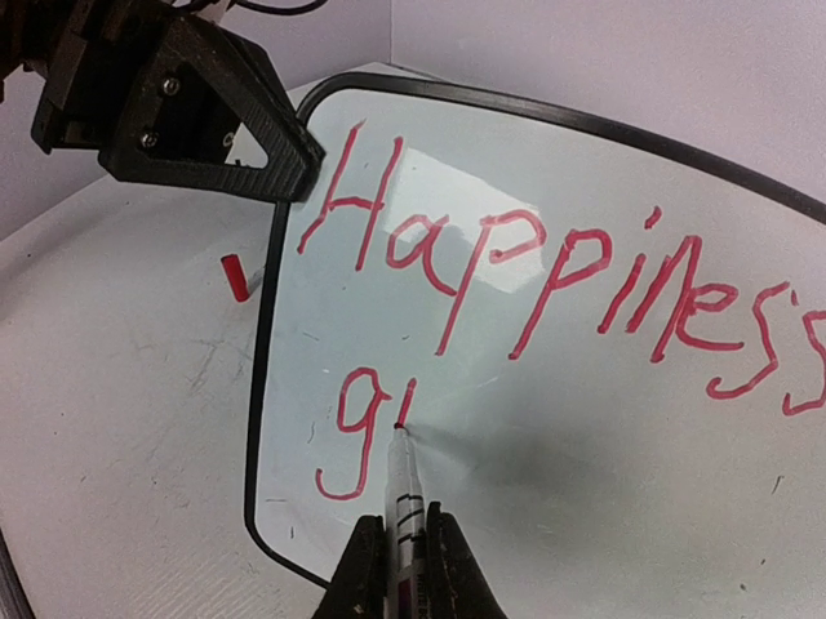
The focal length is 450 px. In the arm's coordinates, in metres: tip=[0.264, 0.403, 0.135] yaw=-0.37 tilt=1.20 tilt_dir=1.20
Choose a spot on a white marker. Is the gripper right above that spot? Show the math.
White marker: pixel (405, 497)
Spot straight below the gripper: (405, 593)
Error right in the image: about -0.001 m
Error up in the image: about 0.009 m
Image right, in the arm's axes = (cos(yaw), sin(yaw)) = (cos(-0.37), sin(-0.37)) = (0.932, -0.362)
Image up, in the arm's axes = (-sin(yaw), cos(yaw)) = (0.362, 0.932)
Move = error right * image right + error up * image up = -0.001 * (0.932, -0.362) + 0.009 * (0.362, 0.932) = (0.002, 0.009) m
Target = tip + move = (0.264, 0.403) + (0.002, 0.009) = (0.266, 0.412) m
Distance to move = sqrt(0.002^2 + 0.009^2) = 0.009 m
Lined up (within 0.02 m)? 0.009 < 0.02, so yes
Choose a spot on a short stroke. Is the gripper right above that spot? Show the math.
Short stroke: pixel (407, 401)
Spot straight below the gripper: (405, 593)
Error right in the image: about 0.000 m
Error up in the image: about 0.048 m
Image right, in the arm's axes = (cos(yaw), sin(yaw)) = (cos(-0.37), sin(-0.37)) = (0.932, -0.362)
Image up, in the arm's axes = (-sin(yaw), cos(yaw)) = (0.362, 0.932)
Move = error right * image right + error up * image up = 0.000 * (0.932, -0.362) + 0.048 * (0.362, 0.932) = (0.017, 0.045) m
Target = tip + move = (0.264, 0.403) + (0.017, 0.045) = (0.281, 0.448) m
Distance to move = sqrt(0.017^2 + 0.045^2) = 0.048 m
Lined up (within 0.02 m)? 0.048 >= 0.02, so no
